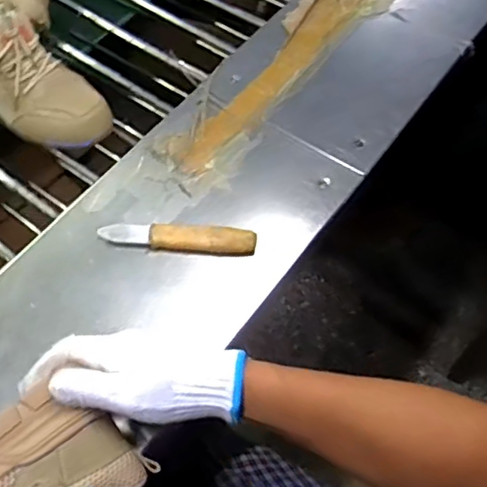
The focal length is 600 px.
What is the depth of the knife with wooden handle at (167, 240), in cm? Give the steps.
Opposite edges: (97, 234), (256, 243)
True size ≈ 16.8 cm
Apparent size = sqrt((256 - 97)^2 + (243 - 234)^2) = 159 px
Distance = focal length * true size / apparent size = 600 * 16.8 / 159 = 63.4 cm
